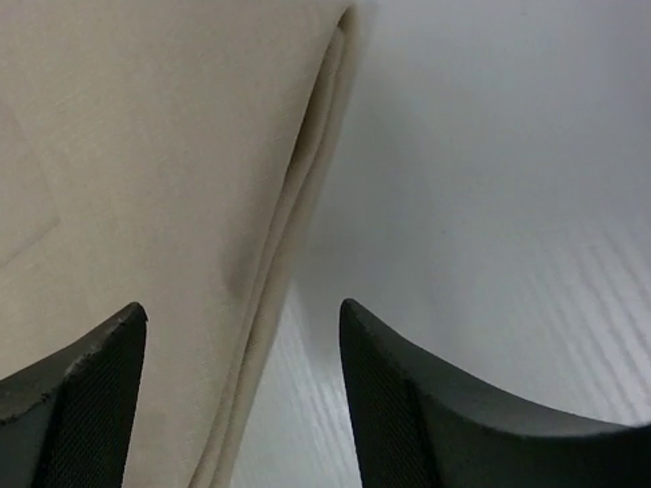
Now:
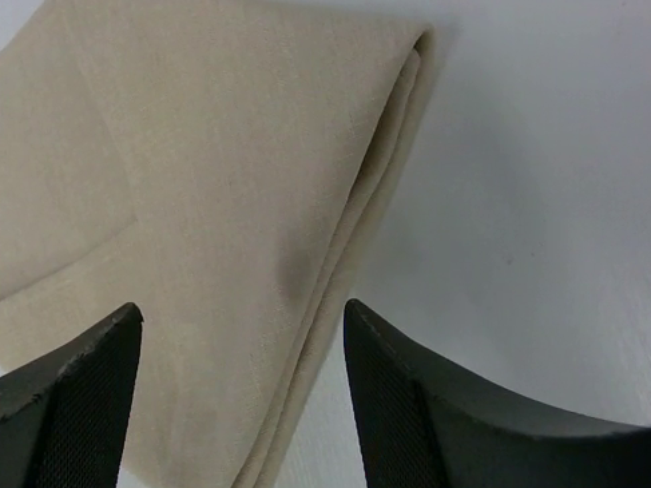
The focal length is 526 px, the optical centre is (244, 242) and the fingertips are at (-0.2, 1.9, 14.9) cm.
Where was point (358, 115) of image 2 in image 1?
[289, 95]
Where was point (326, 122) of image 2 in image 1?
[257, 104]
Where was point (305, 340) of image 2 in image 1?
[250, 329]
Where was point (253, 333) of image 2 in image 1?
[197, 327]
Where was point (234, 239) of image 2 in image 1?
[169, 233]
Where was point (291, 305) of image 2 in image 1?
[235, 294]
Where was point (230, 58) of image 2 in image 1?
[150, 44]
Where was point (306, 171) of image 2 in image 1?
[239, 155]
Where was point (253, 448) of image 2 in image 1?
[206, 446]
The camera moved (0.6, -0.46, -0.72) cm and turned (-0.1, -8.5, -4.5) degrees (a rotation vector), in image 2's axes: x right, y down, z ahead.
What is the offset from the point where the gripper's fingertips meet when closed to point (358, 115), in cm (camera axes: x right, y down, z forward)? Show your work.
In image 1: (289, 95)
Lens distortion: small
Corrected for the turn = (289, 95) rotated by (0.1, 8.5, 4.5) degrees = (381, 97)
Shift in x = 381 − 358 = 23 px
Pixels from centre = 381 − 244 = 137 px
Depth = (focal length × move right − pixels from centre × move ahead) / shift = (526 × 0.6 − 137 × (-0.72)) / 23 = (315.6 − (-98.64)) / 23 = 414.24 / 23 = 18.0 cm
Right of the camera = (x − centre x) × depth / focal length = (358 − 244) × 18.0 / 526 = 3.9 cm
Down from the camera = (y − centre y) × depth / focal length = (115 − 242) × 18.0 / 526 = -4.3 cm
Offset = (right, down, depth) − fingertips = (3.9, -4.3, 18.0) − (-0.2, 1.9, 14.9) = (4.1, -6.2, 3.1) cm
Would the fingertips close on that exact spot? no
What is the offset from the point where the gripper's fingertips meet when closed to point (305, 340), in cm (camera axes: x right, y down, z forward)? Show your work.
In image 1: (250, 329)
Lens distortion: small
Corrected for the turn = (250, 329) rotated by (0.1, 8.5, 4.5) degrees = (322, 332)
Shift in x = 322 − 305 = 17 px
Pixels from centre = 322 − 244 = 78 px
Depth = (focal length × move right − pixels from centre × move ahead) / shift = (526 × 0.6 − 78 × (-0.72)) / 17 = (315.6 − (-56.16)) / 17 = 371.76 / 17 = 21.9 cm
Right of the camera = (x − centre x) × depth / focal length = (305 − 244) × 21.9 / 526 = 2.5 cm
Down from the camera = (y − centre y) × depth / focal length = (340 − 242) × 21.9 / 526 = 4.1 cm
Offset = (right, down, depth) − fingertips = (2.5, 4.1, 21.9) − (-0.2, 1.9, 14.9) = (2.7, 2.2, 7.0) cm
Would the fingertips close on that exact spot? no
